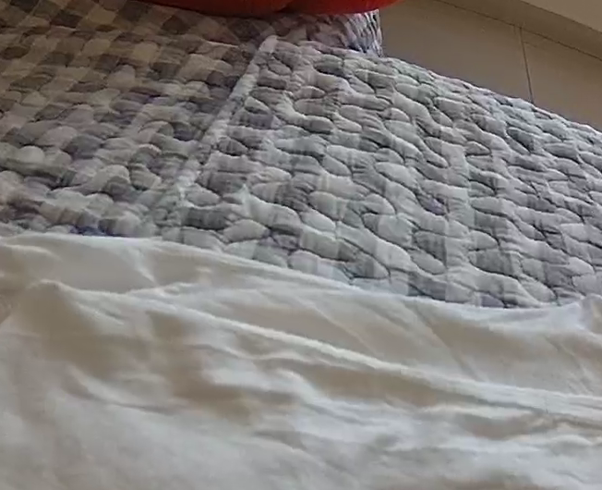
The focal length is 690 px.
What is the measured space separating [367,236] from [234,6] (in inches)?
10.09

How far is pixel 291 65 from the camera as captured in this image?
0.400m

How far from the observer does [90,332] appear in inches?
7.53

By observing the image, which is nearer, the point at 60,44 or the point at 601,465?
the point at 601,465

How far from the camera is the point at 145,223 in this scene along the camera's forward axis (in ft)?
0.891

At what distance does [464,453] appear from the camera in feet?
0.627

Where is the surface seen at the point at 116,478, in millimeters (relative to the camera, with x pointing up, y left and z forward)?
(-58, 46, 162)

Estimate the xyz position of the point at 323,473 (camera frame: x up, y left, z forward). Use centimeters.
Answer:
(-6.0, -0.6, 17.6)

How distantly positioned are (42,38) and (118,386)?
1.027 ft

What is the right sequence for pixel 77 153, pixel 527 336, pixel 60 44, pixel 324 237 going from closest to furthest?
pixel 527 336 → pixel 324 237 → pixel 77 153 → pixel 60 44

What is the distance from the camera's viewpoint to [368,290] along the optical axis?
241 millimetres

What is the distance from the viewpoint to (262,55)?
40.1 cm

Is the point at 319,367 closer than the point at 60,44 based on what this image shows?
Yes

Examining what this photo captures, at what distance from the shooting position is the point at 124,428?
0.173 metres

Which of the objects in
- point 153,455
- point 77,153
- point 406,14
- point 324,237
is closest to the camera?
point 153,455

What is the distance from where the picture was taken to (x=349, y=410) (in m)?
0.195

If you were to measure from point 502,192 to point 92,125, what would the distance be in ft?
0.698

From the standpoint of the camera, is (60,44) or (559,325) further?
(60,44)

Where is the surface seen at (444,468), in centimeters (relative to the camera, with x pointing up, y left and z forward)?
(-6.2, -4.2, 18.6)

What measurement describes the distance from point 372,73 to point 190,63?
0.108m

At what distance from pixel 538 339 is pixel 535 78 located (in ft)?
5.702

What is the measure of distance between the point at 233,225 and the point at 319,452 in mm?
117

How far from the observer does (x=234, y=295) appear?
22.3 centimetres
